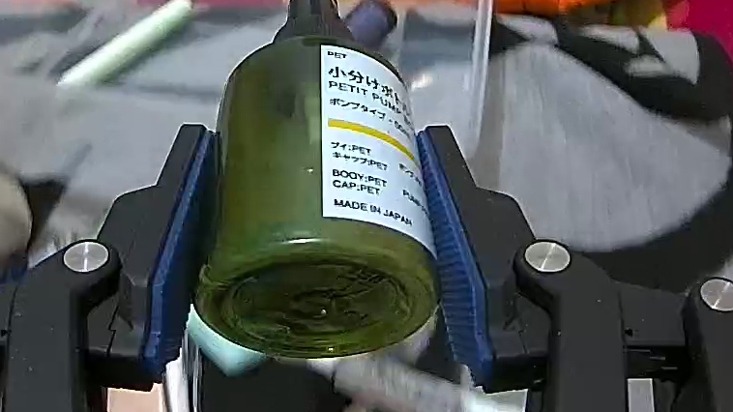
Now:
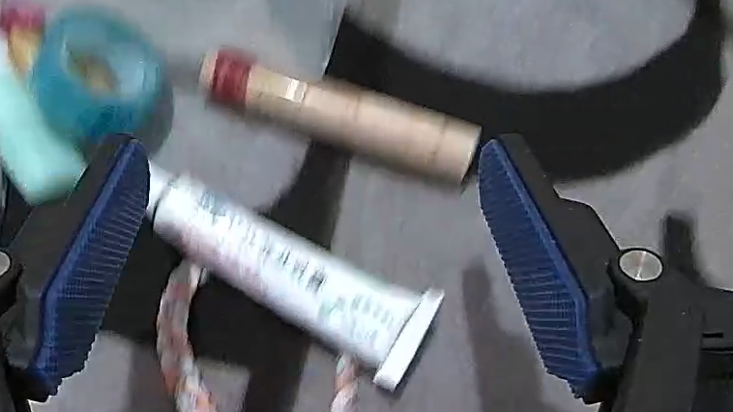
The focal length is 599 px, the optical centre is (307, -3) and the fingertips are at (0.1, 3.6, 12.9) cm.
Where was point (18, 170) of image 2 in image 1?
[217, 354]
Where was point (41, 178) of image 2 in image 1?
[236, 360]
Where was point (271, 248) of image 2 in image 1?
[422, 391]
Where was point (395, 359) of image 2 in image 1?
out of view
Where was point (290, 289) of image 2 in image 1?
out of view
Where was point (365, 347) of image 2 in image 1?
out of view
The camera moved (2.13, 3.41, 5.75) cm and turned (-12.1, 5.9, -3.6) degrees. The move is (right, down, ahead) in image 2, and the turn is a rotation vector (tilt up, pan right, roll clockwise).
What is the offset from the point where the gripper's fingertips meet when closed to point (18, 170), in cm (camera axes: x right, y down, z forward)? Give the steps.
In image 1: (217, 354)
Lens distortion: too large to triangulate
Depth ≈ 15.3 cm
Right of the camera ≈ -8.3 cm
Down from the camera ≈ 5.0 cm
Offset = (right, down, depth) - fingertips = (-8.3, 5.0, 15.3) - (0.1, 3.6, 12.9) = (-8.4, 1.4, 2.4) cm
Would closing now pinch that exact spot? no
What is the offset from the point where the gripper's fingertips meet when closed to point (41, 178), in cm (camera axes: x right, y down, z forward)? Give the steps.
In image 1: (236, 360)
Lens distortion: too large to triangulate
Depth ≈ 15.1 cm
Right of the camera ≈ -7.5 cm
Down from the camera ≈ 5.1 cm
Offset = (right, down, depth) - fingertips = (-7.5, 5.1, 15.1) - (0.1, 3.6, 12.9) = (-7.6, 1.5, 2.2) cm
Would closing now pinch that exact spot? no
